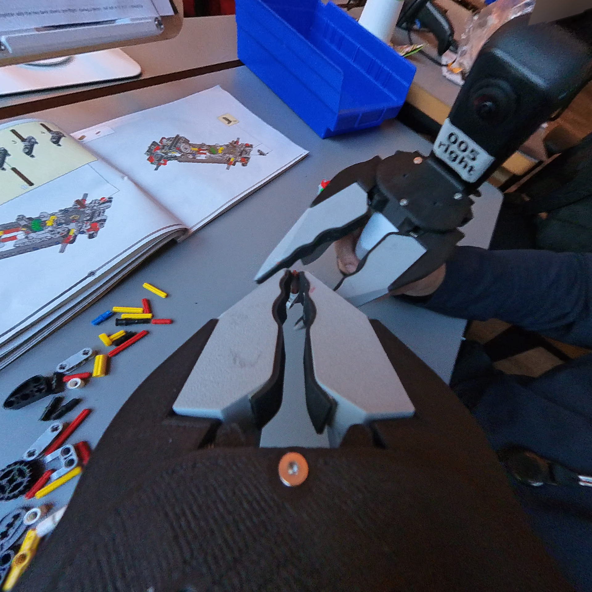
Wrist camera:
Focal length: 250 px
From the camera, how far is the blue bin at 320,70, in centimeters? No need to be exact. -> 38 centimeters.
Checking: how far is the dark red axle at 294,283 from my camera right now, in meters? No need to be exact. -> 0.14 meters.
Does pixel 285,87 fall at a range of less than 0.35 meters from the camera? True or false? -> False.
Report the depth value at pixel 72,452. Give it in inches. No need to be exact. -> 6 inches.
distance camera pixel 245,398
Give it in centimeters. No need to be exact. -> 7 centimeters.
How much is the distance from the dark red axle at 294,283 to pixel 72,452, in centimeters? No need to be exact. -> 19 centimeters.
